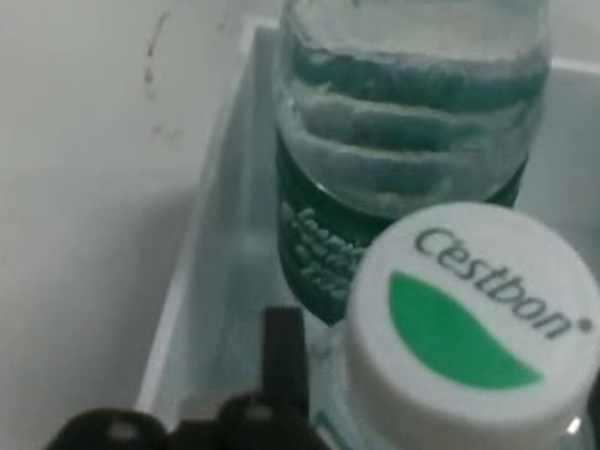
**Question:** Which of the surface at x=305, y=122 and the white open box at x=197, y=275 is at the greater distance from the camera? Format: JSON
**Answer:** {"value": "white open box at x=197, y=275"}

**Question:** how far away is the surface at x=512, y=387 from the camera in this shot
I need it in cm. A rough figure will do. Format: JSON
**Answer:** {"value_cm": 15}

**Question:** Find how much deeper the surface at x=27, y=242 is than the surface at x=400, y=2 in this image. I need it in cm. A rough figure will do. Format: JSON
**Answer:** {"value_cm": 15}

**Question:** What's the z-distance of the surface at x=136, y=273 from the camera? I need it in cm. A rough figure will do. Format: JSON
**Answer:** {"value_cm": 36}

